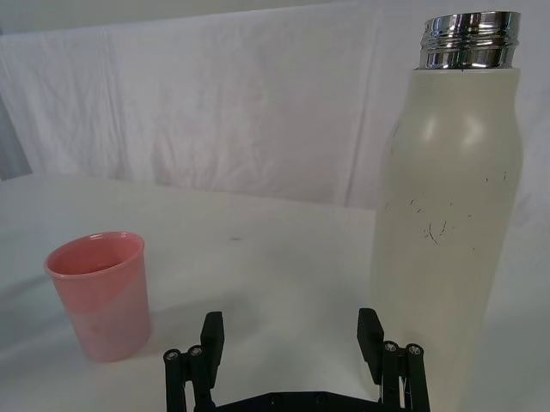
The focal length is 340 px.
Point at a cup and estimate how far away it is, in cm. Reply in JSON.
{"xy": [87, 281], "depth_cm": 22.4}
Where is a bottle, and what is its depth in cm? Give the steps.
Location: (451, 171)
Opposite edges: (381, 188), (507, 220)
Size in the image = sqrt((507 - 381)^2 + (220 - 188)^2) = 130 px
True size: about 6.1 cm
Distance from the camera = focal length * true size / size in the image = 340 * 6.1 / 130 = 16.0 cm
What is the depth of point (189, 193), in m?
0.63
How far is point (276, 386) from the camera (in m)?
0.24
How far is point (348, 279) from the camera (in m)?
0.36
